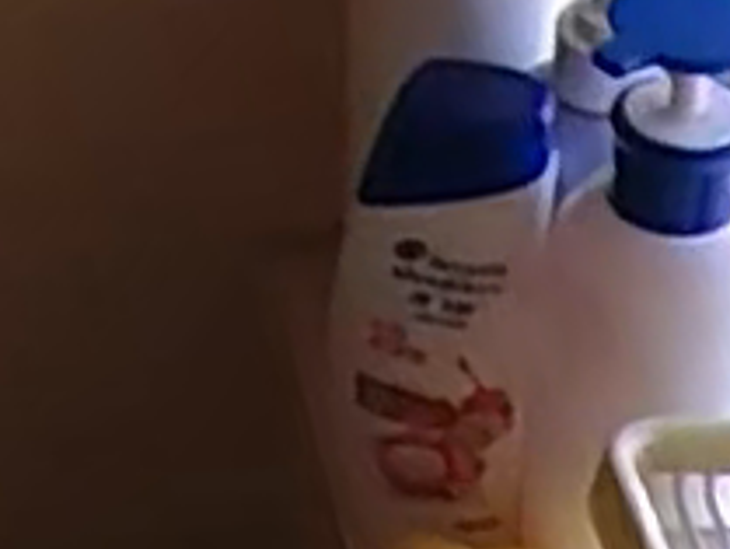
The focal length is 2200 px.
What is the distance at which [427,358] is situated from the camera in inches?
24.94

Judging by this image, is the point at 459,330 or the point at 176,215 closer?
the point at 459,330

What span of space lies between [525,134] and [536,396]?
0.080 meters

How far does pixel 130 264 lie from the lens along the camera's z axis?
2.709 ft

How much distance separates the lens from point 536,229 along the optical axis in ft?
1.965

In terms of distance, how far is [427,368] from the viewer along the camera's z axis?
2.091 ft

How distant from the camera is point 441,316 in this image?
2.037 ft

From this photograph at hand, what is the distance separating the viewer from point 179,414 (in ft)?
2.779

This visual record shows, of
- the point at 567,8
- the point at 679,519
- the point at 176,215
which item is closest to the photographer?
the point at 679,519

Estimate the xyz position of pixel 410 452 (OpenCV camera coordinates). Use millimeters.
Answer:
(14, 53, 657)

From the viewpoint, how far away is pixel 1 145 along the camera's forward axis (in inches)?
31.27

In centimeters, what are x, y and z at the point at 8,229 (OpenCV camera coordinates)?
(-13.1, -1.7, 81.2)

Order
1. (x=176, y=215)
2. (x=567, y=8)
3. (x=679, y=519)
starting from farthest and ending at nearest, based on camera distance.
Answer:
(x=176, y=215) > (x=567, y=8) > (x=679, y=519)

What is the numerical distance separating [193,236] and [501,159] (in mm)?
249

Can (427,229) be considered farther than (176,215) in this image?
No

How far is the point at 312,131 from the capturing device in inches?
31.99

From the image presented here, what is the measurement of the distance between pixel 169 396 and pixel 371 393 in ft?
0.684

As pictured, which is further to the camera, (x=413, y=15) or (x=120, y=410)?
(x=120, y=410)

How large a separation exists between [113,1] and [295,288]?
13.6 cm

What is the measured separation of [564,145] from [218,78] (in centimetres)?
22.0

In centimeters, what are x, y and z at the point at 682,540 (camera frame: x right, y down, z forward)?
(7.9, 6.6, 54.4)

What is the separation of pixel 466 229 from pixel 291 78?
216mm

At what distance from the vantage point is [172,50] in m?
0.784
